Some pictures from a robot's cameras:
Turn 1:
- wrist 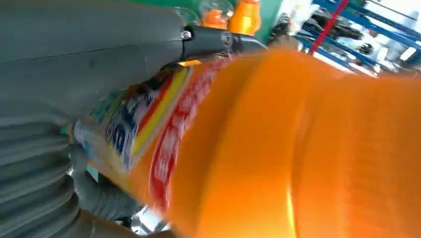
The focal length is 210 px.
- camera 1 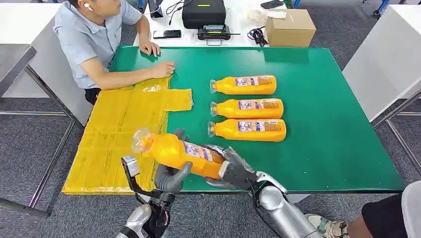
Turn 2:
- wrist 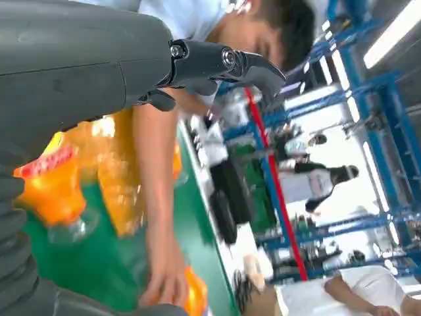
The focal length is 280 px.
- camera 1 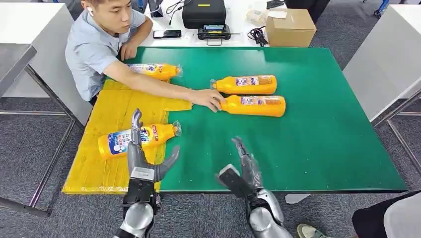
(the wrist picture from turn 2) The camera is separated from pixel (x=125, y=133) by 56.6cm.
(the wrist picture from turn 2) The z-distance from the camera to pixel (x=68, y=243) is 37.5cm.
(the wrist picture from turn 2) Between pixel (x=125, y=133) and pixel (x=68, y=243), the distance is 25.2cm.
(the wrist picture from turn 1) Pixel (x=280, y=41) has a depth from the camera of 84.4cm.
